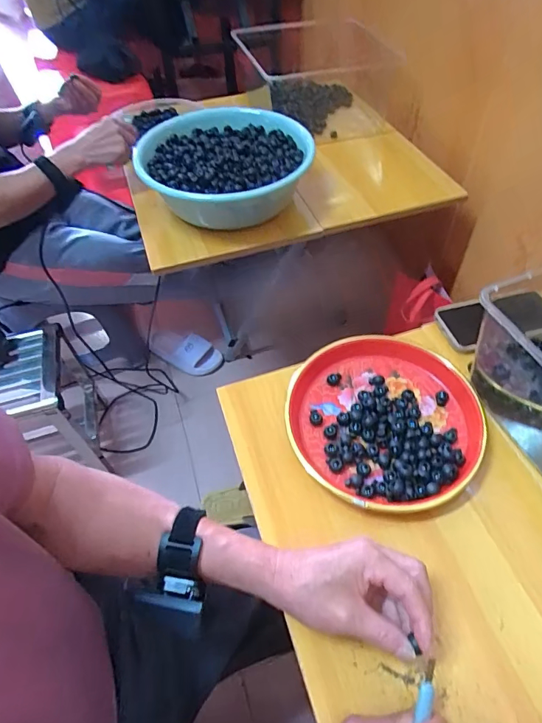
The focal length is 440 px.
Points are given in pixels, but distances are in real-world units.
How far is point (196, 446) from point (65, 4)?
0.992m

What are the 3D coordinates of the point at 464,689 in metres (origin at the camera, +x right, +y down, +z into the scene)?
(0.160, 0.270, 0.358)

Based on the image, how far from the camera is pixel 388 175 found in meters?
0.846

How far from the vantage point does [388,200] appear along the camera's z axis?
0.838 meters

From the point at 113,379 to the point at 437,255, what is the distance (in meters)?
0.798

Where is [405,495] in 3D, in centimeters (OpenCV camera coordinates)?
(13.5, 13.4, 43.2)

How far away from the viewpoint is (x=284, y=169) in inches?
27.58

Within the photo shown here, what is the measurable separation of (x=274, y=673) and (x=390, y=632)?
55.7cm

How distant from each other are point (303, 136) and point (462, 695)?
728 mm

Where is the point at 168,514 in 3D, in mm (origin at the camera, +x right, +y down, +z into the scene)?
(-90, 134, 393)

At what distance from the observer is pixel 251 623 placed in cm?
53.2

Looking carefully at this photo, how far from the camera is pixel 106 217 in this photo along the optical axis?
0.921 meters

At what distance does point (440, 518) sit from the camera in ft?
1.445

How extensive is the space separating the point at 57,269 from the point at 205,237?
12.28 inches

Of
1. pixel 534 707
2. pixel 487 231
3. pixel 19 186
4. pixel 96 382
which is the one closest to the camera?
pixel 534 707

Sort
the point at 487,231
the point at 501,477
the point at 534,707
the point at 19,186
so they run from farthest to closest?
the point at 487,231
the point at 19,186
the point at 501,477
the point at 534,707

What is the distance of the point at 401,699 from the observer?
360 mm

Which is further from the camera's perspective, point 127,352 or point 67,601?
point 127,352

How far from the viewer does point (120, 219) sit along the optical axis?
0.931 meters

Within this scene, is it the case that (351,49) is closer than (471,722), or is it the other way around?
(471,722)

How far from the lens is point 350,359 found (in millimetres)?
554

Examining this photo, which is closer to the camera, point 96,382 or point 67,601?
point 67,601

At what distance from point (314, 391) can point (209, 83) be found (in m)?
1.689
